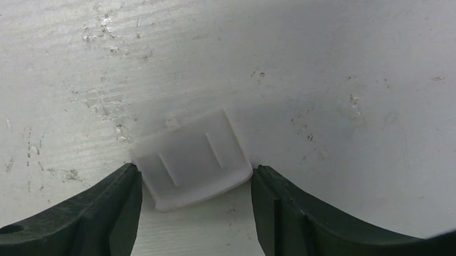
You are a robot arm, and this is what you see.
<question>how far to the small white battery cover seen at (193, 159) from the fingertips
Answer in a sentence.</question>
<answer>Measured from the fingertips, the small white battery cover seen at (193, 159) is 0.5 centimeters away.</answer>
